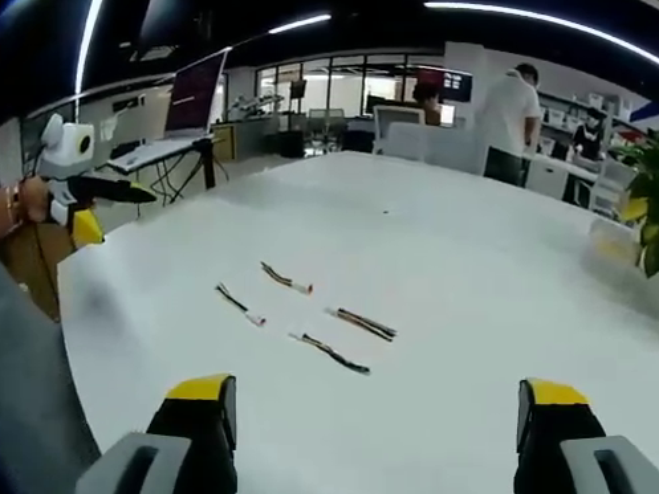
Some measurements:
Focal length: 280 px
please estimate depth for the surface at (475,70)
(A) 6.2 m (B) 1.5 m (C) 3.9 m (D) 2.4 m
(C)
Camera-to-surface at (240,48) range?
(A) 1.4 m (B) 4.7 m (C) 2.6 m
(B)
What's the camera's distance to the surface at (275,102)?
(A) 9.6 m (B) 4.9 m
(B)
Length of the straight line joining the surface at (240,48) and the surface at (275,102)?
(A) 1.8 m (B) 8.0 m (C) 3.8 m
(A)
